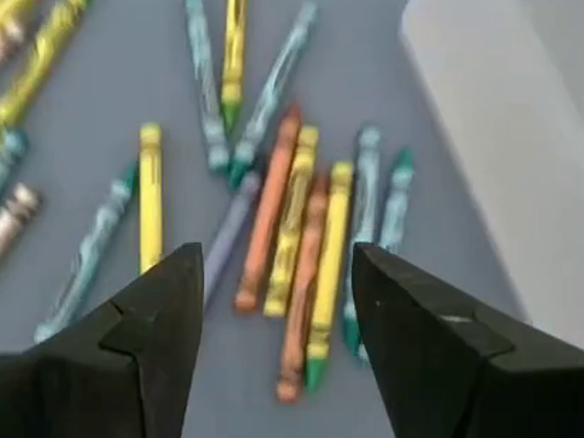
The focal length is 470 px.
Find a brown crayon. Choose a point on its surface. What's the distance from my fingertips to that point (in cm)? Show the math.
Where the fingertips would meet: pixel (283, 267), depth: about 10.9 cm
Brown crayon: pixel (289, 126), depth: about 19.4 cm
Ahead = object depth - fingertip depth = 19.4 - 10.9 = 8.5 cm
Right of the fingertips: about 1.1 cm
Down from the fingertips: about -4.4 cm
Total distance = sqrt(ahead^2 + right^2 + down^2) = sqrt(8.5^2 + 1.1^2 + (-4.4)^2) = 9.6 cm
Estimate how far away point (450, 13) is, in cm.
17.5
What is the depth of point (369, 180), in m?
0.194
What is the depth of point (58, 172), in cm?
18.6
